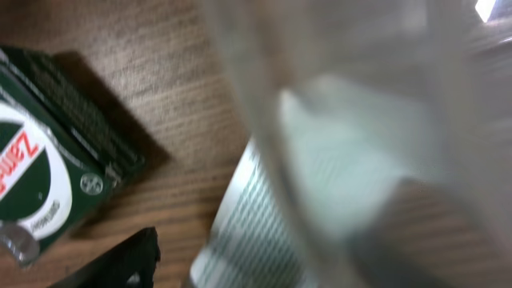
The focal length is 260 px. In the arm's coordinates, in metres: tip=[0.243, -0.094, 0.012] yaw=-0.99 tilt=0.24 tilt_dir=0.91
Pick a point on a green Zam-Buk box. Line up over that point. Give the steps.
Green Zam-Buk box: pixel (70, 161)
Going straight down, the gripper lands at: (259, 205)
Error right in the image ≈ -0.064 m
Error up in the image ≈ 0.028 m
Image right, in the arm's axes = (cos(yaw), sin(yaw)) = (cos(-0.99), sin(-0.99)) = (0.549, -0.836)
Image up, in the arm's axes = (-sin(yaw), cos(yaw)) = (0.836, 0.549)
Move = error right × image right + error up × image up = -0.064 × (0.549, -0.836) + 0.028 × (0.836, 0.549) = (-0.012, 0.069) m
Goal = tip + move = (0.243, -0.094) + (-0.012, 0.069) = (0.231, -0.025) m
Length of the move = √((-0.012)² + 0.069²) = 0.070 m
Lined up before the move (within 0.02 m)? 0.070 ≥ 0.02, so no
